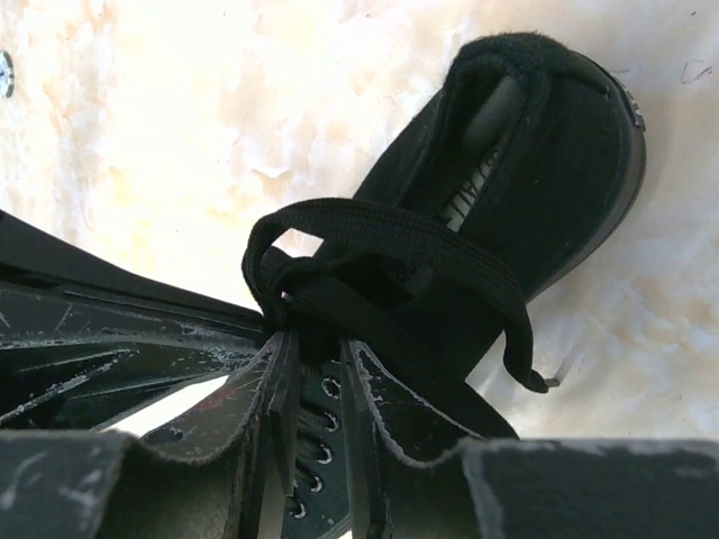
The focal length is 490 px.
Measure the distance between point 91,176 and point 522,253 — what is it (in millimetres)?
338

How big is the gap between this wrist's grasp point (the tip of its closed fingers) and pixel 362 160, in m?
0.09

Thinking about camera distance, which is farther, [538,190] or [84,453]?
[538,190]

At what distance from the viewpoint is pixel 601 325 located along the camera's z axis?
0.16 m

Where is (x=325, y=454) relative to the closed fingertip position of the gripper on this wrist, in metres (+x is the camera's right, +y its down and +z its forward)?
(0.000, 0.047, 0.032)

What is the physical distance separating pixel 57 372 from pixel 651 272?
6.74 inches

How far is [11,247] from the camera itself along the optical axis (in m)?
0.11

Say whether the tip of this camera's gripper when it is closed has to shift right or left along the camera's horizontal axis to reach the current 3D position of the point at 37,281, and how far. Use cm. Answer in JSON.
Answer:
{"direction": "left", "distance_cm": 6.5}

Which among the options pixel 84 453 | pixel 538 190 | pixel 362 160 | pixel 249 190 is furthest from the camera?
pixel 249 190

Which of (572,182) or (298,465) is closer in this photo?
(572,182)

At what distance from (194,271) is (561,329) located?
0.679ft

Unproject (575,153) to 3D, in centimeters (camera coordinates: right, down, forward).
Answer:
(4.7, -2.5, 10.8)

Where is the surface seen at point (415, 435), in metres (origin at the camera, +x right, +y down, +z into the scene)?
(0.008, 0.025, 0.074)

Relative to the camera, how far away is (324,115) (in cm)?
21.3

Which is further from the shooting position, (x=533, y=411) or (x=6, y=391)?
(x=533, y=411)

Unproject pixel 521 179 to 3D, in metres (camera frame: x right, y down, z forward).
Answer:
(0.035, -0.020, 0.108)

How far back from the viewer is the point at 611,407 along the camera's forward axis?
6.31 inches

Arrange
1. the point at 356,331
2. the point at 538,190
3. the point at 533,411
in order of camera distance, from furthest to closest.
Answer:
the point at 533,411 → the point at 356,331 → the point at 538,190

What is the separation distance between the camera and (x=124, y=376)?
0.14 m

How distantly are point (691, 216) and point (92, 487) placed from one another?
159 millimetres

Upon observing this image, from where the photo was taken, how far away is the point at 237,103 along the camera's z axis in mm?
244

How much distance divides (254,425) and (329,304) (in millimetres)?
55

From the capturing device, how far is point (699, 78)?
0.14 m

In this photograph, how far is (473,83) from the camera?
104mm

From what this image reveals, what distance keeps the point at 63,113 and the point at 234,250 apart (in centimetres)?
22.0

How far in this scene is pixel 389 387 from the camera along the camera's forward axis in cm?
9.9

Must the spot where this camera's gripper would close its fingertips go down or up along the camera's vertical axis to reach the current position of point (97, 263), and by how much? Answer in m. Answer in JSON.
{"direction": "up", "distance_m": 0.023}
